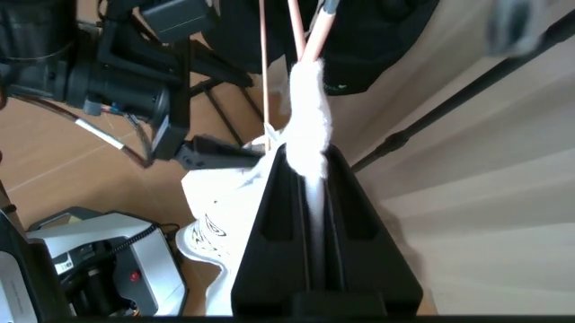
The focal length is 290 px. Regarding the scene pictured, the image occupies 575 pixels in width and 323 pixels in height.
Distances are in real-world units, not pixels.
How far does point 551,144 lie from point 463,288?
2.598 ft

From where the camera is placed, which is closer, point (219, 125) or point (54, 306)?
point (54, 306)

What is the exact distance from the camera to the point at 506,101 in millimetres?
684

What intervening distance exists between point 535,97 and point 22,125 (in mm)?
1772

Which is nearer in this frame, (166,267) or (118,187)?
(166,267)

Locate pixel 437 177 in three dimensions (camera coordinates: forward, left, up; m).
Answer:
(0.964, -0.502, -0.059)

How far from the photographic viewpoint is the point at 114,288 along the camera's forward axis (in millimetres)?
1013

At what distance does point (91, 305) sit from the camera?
0.974m

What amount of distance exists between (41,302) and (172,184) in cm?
94.6

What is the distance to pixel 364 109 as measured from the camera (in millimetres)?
1161

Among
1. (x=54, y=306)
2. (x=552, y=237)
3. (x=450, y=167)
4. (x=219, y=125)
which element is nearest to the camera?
(x=54, y=306)

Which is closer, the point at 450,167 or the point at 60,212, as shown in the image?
the point at 450,167

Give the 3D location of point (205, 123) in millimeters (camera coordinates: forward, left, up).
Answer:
(1418, 387, 175)

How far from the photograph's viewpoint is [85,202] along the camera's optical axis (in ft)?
4.009

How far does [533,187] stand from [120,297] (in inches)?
50.35

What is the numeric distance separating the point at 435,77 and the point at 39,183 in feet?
4.956

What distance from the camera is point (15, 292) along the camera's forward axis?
1.182ft

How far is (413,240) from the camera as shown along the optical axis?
128.4cm

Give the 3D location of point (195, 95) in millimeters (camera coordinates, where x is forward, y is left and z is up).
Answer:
(1430, 439, 312)

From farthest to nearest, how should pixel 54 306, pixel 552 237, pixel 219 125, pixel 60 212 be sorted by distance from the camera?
pixel 219 125 → pixel 60 212 → pixel 552 237 → pixel 54 306

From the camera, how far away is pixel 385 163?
1.215 m

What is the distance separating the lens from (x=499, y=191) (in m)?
0.796

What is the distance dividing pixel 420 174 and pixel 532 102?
1.454 ft
